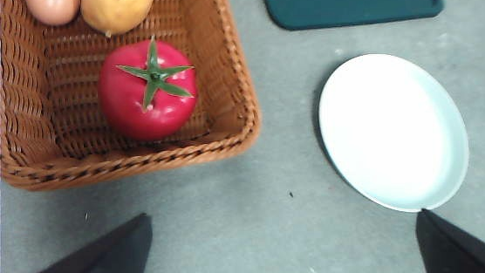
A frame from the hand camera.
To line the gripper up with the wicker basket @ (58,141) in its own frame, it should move 192 millimetres to the left and 58 millimetres down.
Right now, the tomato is 212 millimetres from the gripper tips.
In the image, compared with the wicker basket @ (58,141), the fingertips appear lower.
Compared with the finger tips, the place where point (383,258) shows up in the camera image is lower.
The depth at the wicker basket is 335 millimetres.
